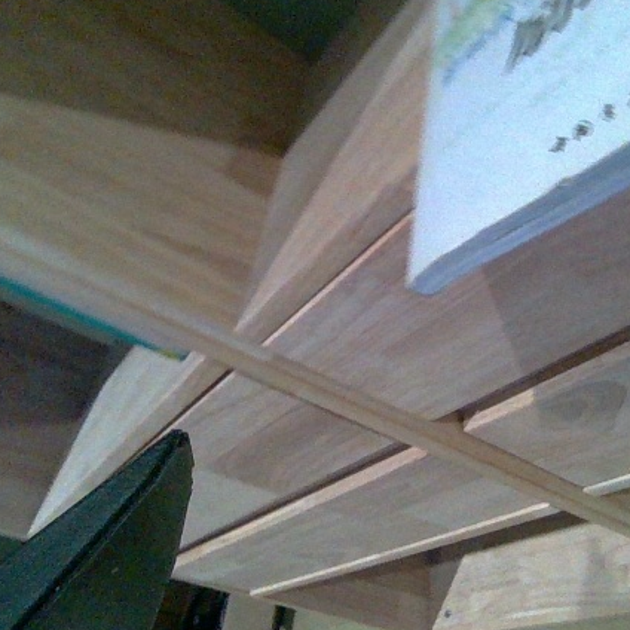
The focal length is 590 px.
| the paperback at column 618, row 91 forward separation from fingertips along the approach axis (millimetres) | 67 |
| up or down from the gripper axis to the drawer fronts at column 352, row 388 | down |
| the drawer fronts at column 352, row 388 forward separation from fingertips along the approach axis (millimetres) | 227 |
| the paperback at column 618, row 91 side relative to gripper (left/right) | right |
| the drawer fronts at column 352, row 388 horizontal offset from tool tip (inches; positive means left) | +1 |
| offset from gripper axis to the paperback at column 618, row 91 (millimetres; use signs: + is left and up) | [-46, +48] |
